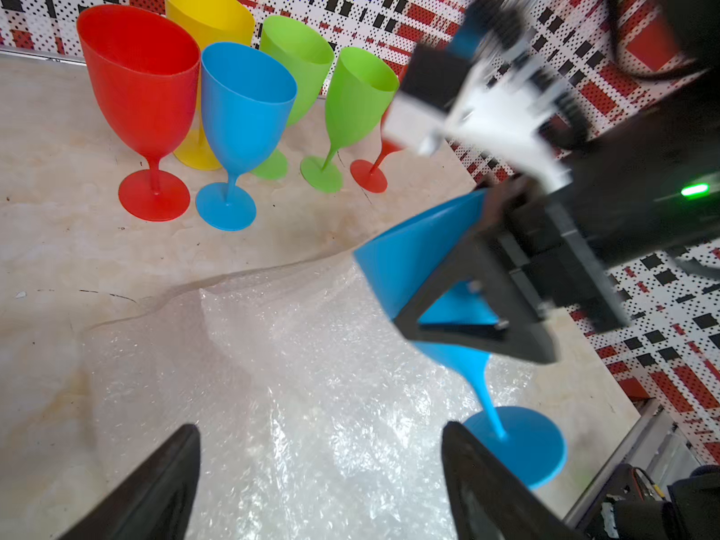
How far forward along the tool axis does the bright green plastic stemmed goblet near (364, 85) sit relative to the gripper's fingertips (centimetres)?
33.6cm

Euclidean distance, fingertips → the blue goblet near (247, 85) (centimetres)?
31.7cm

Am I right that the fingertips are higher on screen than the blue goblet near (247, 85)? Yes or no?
no

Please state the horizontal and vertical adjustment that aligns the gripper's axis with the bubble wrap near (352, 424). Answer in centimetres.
right by 3.3cm, then down by 18.2cm

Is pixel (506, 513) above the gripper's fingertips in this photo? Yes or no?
no

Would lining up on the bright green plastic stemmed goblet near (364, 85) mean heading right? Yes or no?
yes

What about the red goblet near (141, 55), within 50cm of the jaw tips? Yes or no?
yes

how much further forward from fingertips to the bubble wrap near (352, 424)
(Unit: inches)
5.6in

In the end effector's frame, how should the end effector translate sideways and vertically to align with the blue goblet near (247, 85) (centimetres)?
left by 7.3cm, then up by 10.4cm

